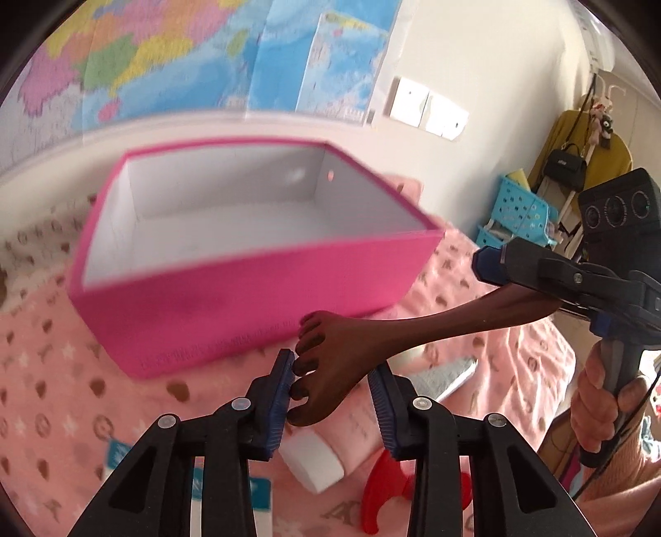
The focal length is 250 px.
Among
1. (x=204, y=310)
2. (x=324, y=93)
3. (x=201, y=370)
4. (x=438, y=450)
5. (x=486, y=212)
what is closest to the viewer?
(x=438, y=450)

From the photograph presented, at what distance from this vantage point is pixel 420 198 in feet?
1.746

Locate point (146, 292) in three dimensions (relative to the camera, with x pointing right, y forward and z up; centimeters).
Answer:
(-9.5, 10.5, -0.1)

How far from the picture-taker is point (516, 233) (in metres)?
0.698

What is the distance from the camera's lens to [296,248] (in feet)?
0.465

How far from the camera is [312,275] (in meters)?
0.166

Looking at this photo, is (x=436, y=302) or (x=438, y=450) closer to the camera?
(x=438, y=450)

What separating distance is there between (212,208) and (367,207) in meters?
0.218

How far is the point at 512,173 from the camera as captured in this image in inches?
25.22

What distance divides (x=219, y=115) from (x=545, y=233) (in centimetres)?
91.9

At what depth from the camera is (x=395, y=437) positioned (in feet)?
0.219

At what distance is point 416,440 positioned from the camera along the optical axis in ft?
0.210

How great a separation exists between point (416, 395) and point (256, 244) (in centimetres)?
26.0

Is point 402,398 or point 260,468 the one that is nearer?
point 402,398

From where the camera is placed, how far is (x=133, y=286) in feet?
0.322

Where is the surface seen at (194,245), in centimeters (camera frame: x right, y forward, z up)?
(-16.3, 26.7, 5.3)

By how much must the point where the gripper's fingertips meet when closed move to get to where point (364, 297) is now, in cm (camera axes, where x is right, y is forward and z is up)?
(3.0, 9.9, 2.8)

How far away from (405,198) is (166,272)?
235mm

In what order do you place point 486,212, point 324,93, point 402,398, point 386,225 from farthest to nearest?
point 486,212, point 324,93, point 386,225, point 402,398

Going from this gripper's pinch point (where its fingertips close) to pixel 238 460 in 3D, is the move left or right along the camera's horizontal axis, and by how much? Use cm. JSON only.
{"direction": "left", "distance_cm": 2.4}

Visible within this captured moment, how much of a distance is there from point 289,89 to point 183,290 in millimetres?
332

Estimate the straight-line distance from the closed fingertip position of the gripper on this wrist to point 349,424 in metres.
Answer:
0.058

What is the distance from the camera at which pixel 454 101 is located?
15.87 inches

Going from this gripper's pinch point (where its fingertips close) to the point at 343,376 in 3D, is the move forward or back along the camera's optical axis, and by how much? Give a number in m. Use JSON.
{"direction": "back", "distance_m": 0.038}

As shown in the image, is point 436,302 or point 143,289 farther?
point 436,302

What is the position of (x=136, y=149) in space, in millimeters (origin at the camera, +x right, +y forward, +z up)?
(-236, 204, 171)

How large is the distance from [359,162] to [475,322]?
0.279 meters
